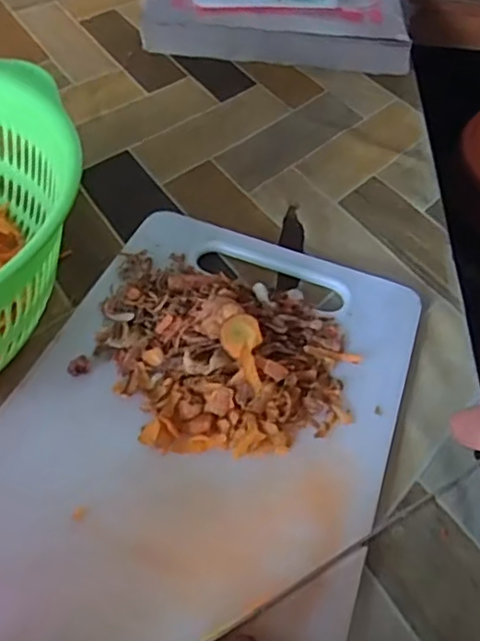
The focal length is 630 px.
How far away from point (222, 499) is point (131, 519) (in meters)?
0.045

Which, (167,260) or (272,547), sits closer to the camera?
(272,547)

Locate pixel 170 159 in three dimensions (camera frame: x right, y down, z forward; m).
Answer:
(-0.058, -0.135, 0.514)

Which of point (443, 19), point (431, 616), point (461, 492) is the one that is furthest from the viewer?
point (443, 19)

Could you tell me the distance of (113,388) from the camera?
0.362 meters

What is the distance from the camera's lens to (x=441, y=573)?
1.058ft

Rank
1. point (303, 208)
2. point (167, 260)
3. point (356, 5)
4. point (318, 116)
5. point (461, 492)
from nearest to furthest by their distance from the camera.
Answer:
1. point (461, 492)
2. point (167, 260)
3. point (303, 208)
4. point (318, 116)
5. point (356, 5)

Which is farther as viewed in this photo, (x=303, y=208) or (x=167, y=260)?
(x=303, y=208)

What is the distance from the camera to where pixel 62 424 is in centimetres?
34.5

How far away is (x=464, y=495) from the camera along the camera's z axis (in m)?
0.348

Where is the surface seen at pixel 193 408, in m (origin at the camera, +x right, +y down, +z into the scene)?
(-0.025, 0.045, 0.355)

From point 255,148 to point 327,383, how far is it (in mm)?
237

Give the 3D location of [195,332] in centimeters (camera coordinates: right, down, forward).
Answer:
(-2.5, 0.5, 37.3)

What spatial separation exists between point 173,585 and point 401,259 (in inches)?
10.30

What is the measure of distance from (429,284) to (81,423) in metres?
0.246

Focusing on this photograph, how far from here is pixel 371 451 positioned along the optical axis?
0.351 meters

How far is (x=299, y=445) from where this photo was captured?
0.351m

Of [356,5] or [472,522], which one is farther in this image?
[356,5]

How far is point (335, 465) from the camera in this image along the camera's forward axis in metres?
0.347

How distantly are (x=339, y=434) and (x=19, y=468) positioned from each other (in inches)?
6.48

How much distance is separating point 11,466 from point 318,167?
0.328 metres

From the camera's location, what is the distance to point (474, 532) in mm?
336

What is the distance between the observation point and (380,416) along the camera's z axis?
364 mm
